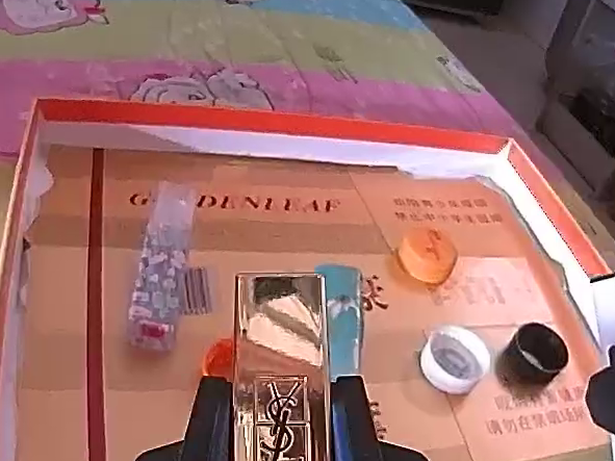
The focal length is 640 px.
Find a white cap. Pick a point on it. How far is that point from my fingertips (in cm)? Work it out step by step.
Where the fingertips would meet: at (284, 396), depth: about 13.1 cm
White cap: at (456, 359), depth: about 28.2 cm
Forward = object depth - fingertip depth = 28.2 - 13.1 = 15.1 cm
Right of the fingertips: about 7.8 cm
Down from the fingertips: about 2.5 cm
Total distance = sqrt(forward^2 + right^2 + down^2) = sqrt(15.1^2 + 7.8^2 + 2.5^2) = 17.2 cm
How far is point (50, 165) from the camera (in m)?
0.330
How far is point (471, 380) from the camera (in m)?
0.265
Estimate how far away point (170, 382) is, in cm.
24.4
